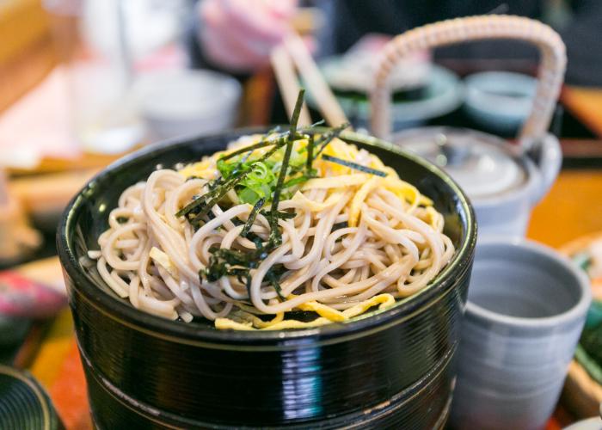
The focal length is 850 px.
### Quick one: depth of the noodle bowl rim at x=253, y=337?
294 millimetres

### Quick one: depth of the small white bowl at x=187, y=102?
699 millimetres

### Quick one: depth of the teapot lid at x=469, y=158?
478 millimetres

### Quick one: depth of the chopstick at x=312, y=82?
586 millimetres

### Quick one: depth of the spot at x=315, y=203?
360 millimetres

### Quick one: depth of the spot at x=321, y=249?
347 millimetres

